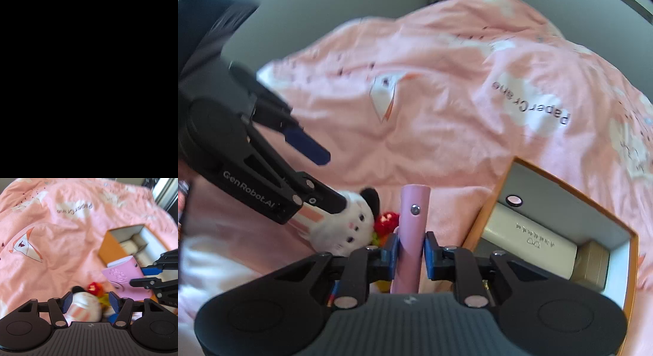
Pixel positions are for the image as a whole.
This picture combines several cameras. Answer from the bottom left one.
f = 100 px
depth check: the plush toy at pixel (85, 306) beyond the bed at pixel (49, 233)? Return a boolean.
False

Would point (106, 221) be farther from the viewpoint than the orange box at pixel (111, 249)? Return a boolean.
True

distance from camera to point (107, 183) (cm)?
70.4 cm.

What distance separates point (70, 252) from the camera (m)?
0.298 m.

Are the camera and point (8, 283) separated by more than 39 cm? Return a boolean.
False

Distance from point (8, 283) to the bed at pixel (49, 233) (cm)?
19.8 cm.

